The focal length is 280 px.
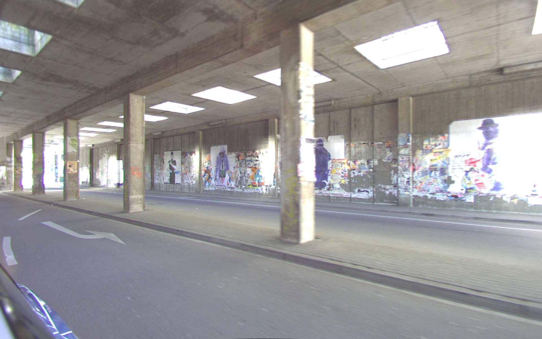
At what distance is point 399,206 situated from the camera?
39.3 feet

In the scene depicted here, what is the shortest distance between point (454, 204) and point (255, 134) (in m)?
10.8

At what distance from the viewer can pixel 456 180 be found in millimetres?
10685

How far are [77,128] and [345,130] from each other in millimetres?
13770

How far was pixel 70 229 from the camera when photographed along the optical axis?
7630 millimetres

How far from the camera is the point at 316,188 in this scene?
18.4ft

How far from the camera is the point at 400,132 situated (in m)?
11.7

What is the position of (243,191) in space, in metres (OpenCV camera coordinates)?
(-1.47, 1.41, 17.93)

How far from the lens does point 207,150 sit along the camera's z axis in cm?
2035

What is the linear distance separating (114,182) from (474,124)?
3174 cm

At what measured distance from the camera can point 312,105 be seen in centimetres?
551

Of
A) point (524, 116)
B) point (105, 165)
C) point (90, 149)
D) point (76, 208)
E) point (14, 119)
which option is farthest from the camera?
point (90, 149)

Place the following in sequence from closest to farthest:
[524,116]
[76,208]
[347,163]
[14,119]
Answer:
1. [524,116]
2. [76,208]
3. [347,163]
4. [14,119]

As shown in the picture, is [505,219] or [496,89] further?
[496,89]

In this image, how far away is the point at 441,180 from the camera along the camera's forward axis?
36.0ft

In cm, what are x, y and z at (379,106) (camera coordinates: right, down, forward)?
(503, -272, 1261)

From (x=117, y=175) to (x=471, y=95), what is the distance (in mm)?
30506

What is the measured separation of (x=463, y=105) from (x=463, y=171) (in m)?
2.40

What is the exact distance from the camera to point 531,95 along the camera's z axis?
9.35 meters

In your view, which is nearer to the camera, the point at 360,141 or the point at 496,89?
the point at 496,89

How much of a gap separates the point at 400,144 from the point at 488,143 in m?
2.89

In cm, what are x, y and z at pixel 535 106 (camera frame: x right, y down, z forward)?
(885, -199, 929)

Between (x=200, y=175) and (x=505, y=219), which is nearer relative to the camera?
(x=505, y=219)
